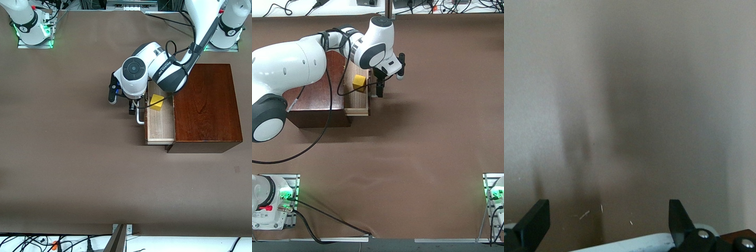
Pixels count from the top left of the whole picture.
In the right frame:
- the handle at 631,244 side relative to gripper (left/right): right
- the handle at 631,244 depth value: 5.3 inches
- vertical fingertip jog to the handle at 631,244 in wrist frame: down: 0.5 inches
